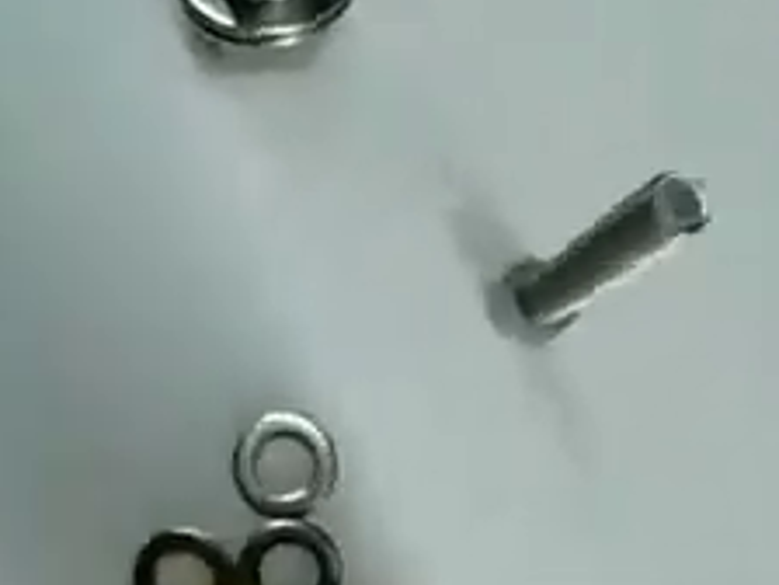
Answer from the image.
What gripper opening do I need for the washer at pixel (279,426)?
0.019 metres

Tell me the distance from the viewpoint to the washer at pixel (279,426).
0.138 metres

